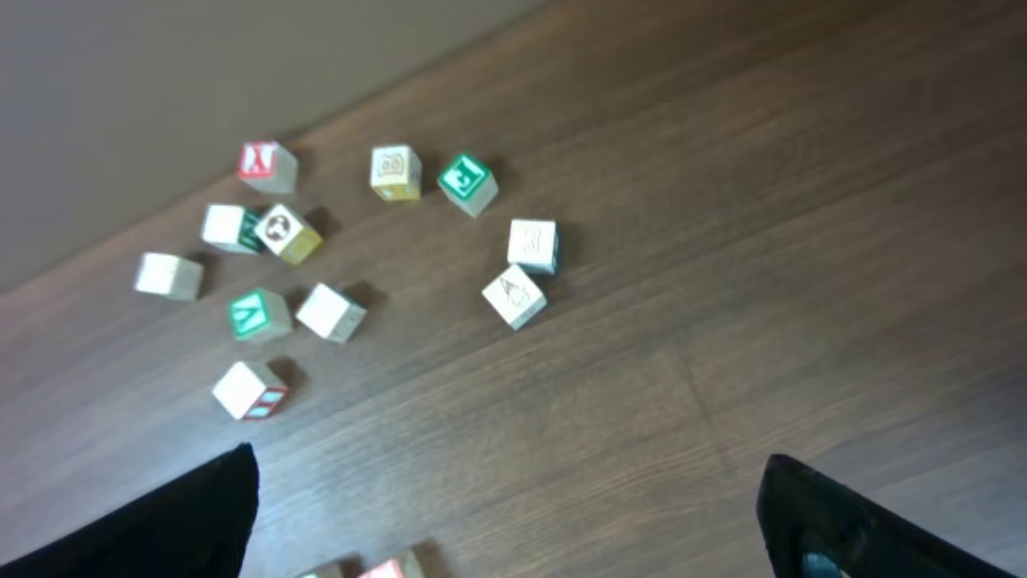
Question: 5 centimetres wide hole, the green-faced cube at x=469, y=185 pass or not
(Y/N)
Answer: Y

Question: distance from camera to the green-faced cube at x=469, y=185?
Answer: Roughly 37 centimetres from the viewpoint.

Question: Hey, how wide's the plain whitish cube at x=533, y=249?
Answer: Best guess: 3 centimetres.

